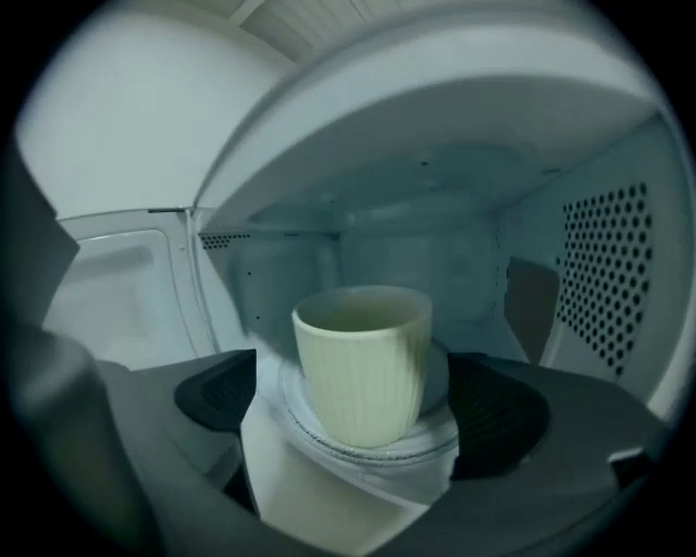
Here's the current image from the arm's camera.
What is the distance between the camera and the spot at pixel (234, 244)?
In camera coordinates, the spot at pixel (234, 244) has a depth of 17.1cm.

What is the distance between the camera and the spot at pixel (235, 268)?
In camera coordinates, the spot at pixel (235, 268) has a depth of 17.5cm.

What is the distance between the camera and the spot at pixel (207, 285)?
In camera coordinates, the spot at pixel (207, 285) has a depth of 14.5cm.

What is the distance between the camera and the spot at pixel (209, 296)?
In camera coordinates, the spot at pixel (209, 296) has a depth of 14.7cm.

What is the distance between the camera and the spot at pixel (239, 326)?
In camera coordinates, the spot at pixel (239, 326) has a depth of 17.9cm.

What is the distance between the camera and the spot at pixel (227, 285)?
In camera coordinates, the spot at pixel (227, 285) has a depth of 16.7cm.

